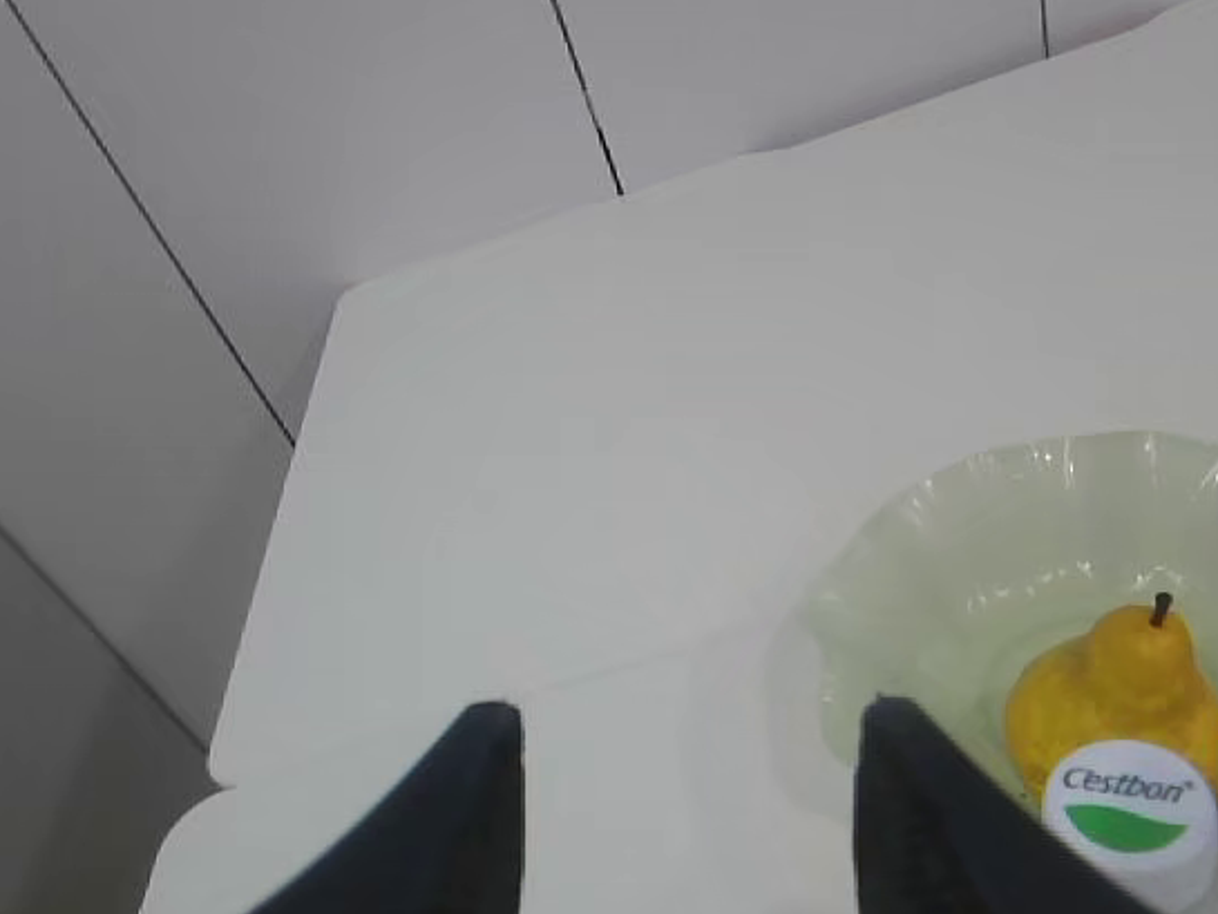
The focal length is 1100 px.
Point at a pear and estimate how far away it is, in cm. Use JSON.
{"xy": [1125, 680], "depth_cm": 36.2}
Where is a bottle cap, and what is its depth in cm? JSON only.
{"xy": [1129, 805], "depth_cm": 21.6}
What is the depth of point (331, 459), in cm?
78.9
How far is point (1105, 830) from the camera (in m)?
0.214
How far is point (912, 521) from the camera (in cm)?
48.9
